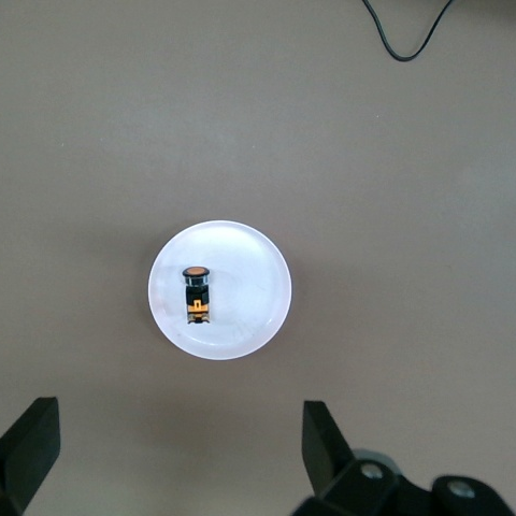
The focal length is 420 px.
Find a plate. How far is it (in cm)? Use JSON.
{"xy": [248, 276], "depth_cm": 54.7}
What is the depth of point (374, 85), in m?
0.514
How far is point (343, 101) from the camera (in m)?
0.517
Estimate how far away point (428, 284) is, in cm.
55.5
